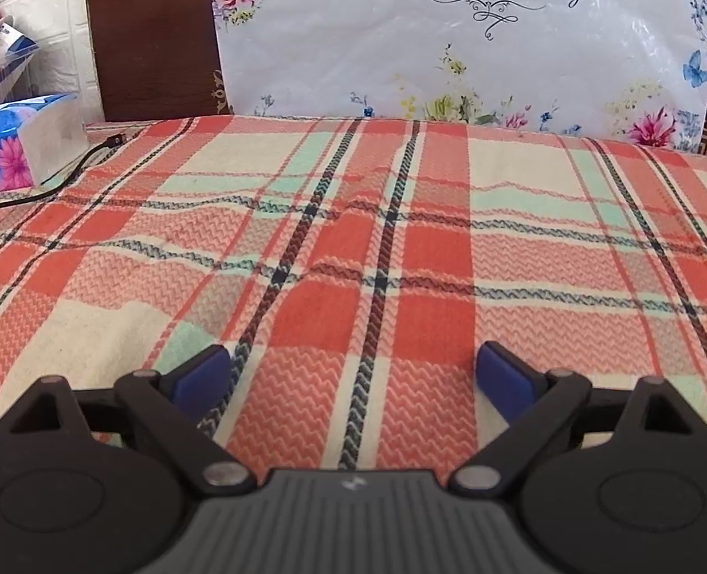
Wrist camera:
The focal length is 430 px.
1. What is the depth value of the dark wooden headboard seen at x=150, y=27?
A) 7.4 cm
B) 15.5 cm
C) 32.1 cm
C
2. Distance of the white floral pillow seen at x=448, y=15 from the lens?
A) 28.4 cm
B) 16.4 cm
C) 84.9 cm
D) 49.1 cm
A
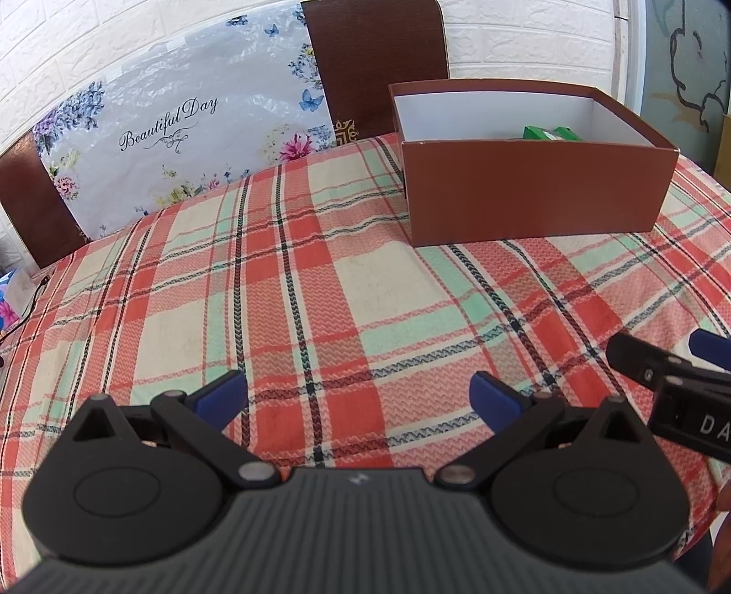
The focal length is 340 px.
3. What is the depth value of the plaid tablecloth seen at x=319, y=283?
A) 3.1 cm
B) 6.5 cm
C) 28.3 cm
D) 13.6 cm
C
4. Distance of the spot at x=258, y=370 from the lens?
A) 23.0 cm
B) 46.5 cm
A
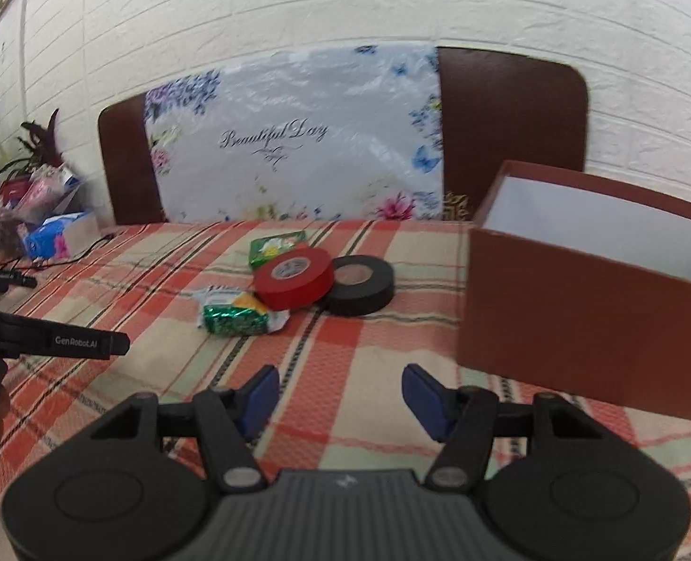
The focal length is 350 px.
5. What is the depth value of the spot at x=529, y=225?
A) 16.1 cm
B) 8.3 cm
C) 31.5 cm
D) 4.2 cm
C
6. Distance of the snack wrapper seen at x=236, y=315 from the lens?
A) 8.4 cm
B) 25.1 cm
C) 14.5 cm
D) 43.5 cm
B
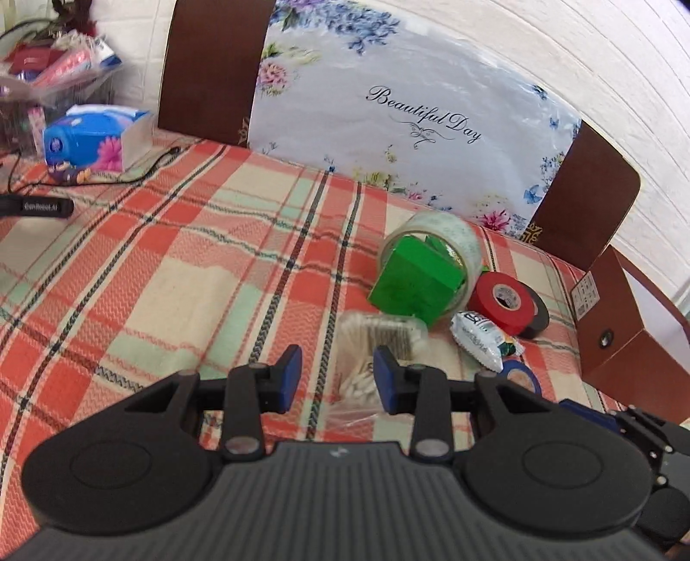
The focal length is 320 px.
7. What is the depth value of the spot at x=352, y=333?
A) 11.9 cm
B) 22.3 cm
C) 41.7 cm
B
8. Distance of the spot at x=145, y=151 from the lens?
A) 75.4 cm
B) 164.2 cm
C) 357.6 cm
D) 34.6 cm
D
